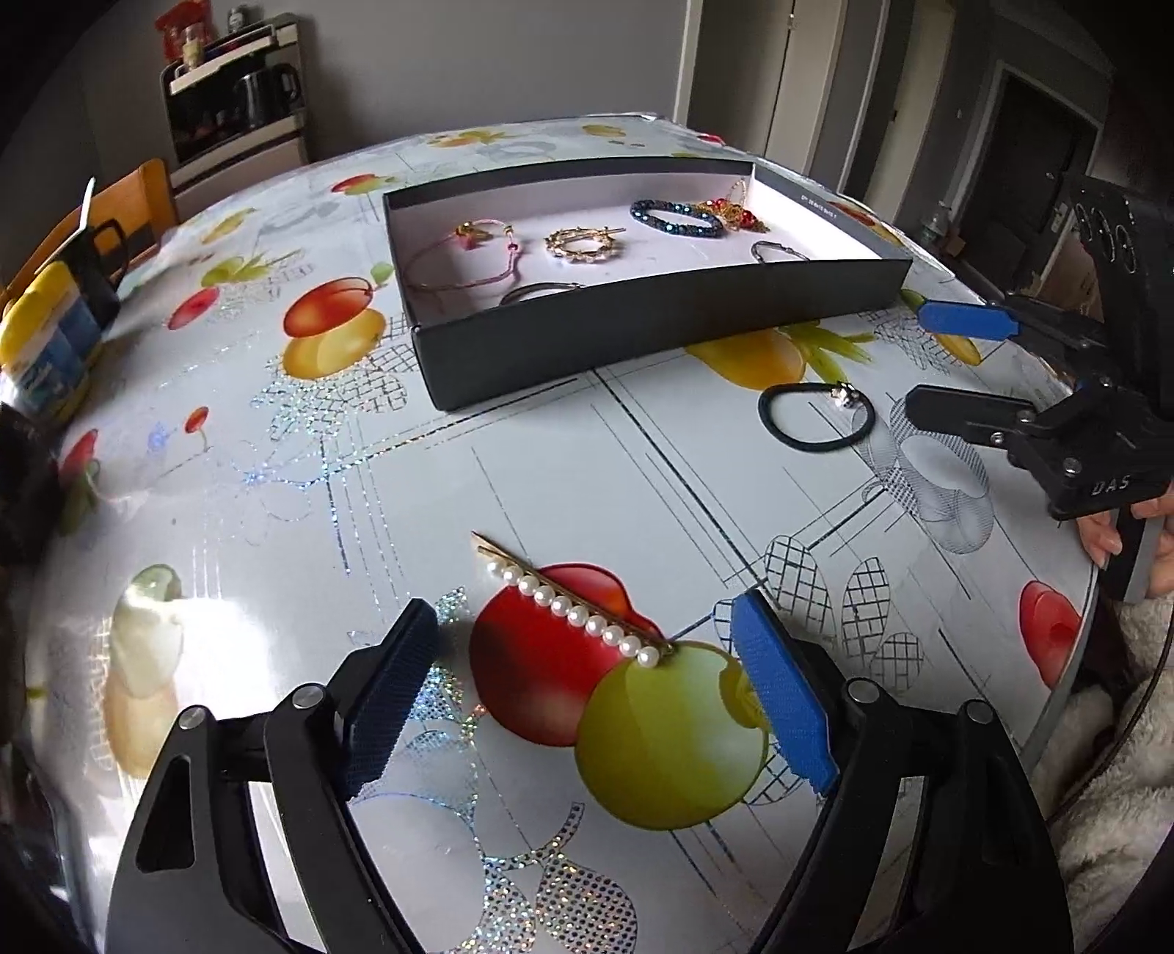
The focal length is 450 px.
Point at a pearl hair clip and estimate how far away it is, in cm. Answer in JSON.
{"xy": [646, 647], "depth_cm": 11.6}
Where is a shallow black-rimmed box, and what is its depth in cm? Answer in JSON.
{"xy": [662, 296], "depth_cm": 16.2}
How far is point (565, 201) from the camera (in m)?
0.27
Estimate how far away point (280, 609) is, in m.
0.12
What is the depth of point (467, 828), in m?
0.09
